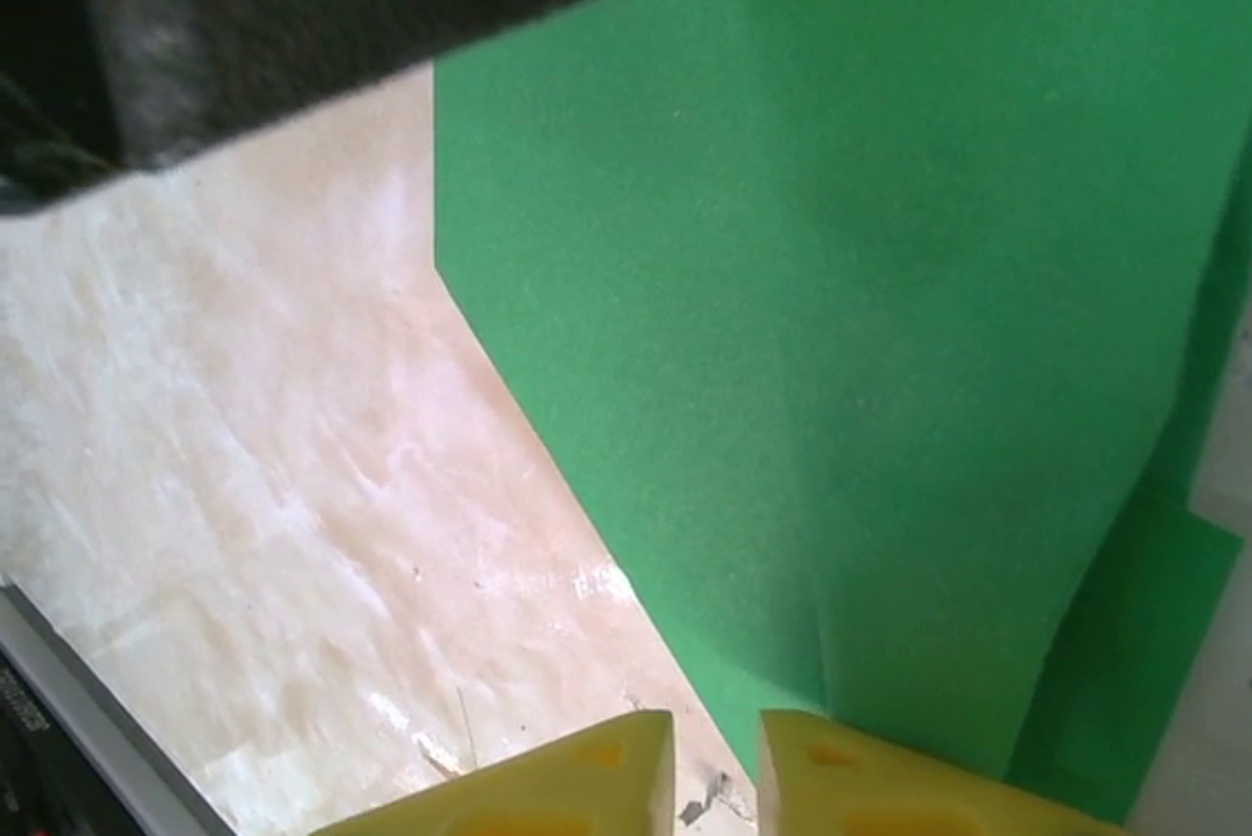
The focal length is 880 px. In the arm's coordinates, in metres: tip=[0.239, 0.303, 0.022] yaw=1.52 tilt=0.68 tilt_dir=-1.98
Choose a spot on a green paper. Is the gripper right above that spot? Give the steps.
Green paper: pixel (829, 221)
Spot straight below the gripper: (785, 698)
Error right in the image: about 0.007 m
Error up in the image: about 0.055 m
Image right, in the arm's axes = (cos(yaw), sin(yaw)) = (cos(1.52), sin(1.52)) = (0.051, 0.999)
Image up, in the arm's axes = (-sin(yaw), cos(yaw)) = (-0.999, 0.051)
Move = error right * image right + error up * image up = 0.007 * (0.051, 0.999) + 0.055 * (-0.999, 0.051) = (-0.055, 0.010) m
New position = tip + move = (0.239, 0.303) + (-0.055, 0.010) = (0.184, 0.313) m
Distance to move = sqrt((-0.055)^2 + 0.010^2) = 0.056 m
Lined up (within 0.02 m)? 0.056 >= 0.02, so no
